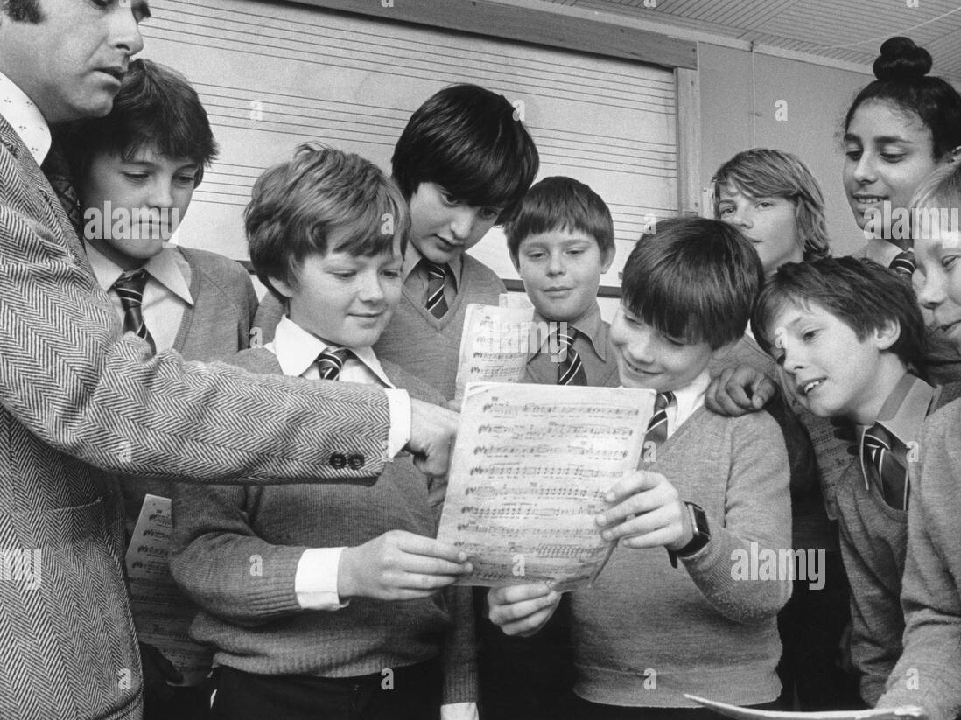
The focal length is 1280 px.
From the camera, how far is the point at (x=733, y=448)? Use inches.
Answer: 65.1 inches.
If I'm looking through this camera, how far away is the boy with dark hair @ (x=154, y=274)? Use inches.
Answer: 66.9 inches.
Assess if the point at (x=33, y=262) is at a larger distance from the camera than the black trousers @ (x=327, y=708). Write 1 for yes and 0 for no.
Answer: 0
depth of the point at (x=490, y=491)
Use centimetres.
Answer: 132.4 centimetres.
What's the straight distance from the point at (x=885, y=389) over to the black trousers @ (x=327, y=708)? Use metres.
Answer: 0.835 metres.
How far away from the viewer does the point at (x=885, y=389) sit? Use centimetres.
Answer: 172.3 centimetres.
